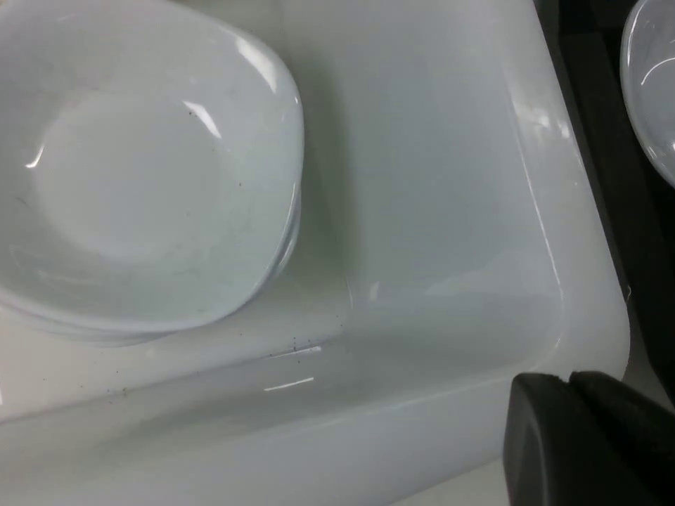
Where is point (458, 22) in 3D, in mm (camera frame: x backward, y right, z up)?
(-191, 36, 68)

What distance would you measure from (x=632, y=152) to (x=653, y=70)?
0.070 m

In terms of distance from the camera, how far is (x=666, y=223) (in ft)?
1.109

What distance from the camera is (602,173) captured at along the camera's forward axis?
1.066 ft

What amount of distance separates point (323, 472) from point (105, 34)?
0.582 feet

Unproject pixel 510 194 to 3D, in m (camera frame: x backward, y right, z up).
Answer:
(-0.186, 0.050, 0.017)

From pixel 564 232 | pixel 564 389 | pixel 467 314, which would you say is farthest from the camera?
pixel 467 314

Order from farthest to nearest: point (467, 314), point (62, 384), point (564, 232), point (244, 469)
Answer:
point (62, 384)
point (467, 314)
point (564, 232)
point (244, 469)

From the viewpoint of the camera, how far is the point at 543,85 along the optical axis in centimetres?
18.4

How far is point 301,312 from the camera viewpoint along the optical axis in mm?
299

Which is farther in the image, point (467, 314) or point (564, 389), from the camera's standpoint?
point (467, 314)

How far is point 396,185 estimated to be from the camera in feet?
0.818

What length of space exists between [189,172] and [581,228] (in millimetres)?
145

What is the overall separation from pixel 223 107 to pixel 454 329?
4.84 inches

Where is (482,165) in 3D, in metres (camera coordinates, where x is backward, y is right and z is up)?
(-0.195, 0.044, 0.027)

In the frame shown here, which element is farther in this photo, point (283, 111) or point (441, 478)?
point (283, 111)

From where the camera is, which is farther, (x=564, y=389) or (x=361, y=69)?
(x=361, y=69)

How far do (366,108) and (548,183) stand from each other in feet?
0.323

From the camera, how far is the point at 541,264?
17.8 cm

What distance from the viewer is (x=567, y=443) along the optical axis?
9.5cm

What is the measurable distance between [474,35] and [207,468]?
140 mm

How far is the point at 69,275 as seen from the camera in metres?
0.223

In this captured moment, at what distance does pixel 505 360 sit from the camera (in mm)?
174
